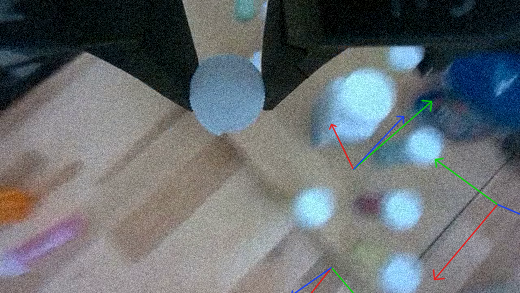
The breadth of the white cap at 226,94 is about 25 millimetres.
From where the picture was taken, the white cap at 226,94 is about 89 millimetres away.
